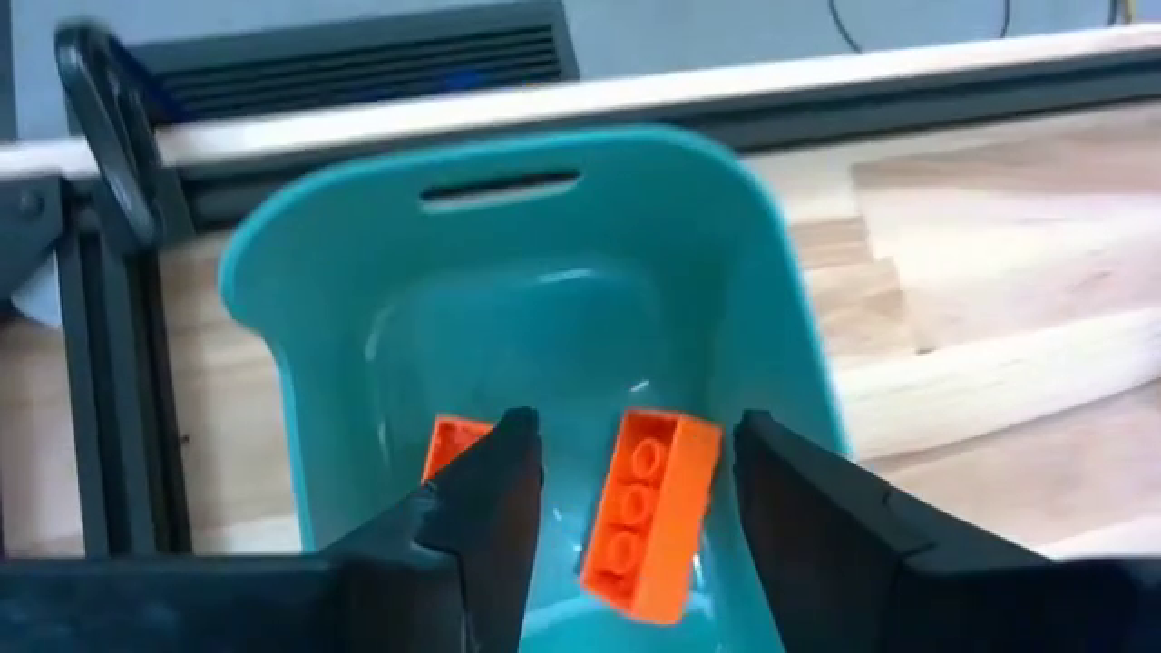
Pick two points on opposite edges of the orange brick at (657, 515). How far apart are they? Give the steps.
True size ≈ 3.4 cm
Edges: (602, 502), (702, 527)
Apparent size = sqrt((702 - 602)^2 + (527 - 502)^2) = 103 px
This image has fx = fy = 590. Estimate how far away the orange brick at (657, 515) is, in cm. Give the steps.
Depth = focal length * true size / apparent size = 590 * 3.4 / 103 = 19.5 cm
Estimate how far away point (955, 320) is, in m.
0.254
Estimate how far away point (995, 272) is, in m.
0.260
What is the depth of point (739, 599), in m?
0.209
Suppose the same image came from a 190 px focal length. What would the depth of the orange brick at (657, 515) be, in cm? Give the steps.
Depth = focal length * true size / apparent size = 190 * 3.4 / 103 = 6.3 cm
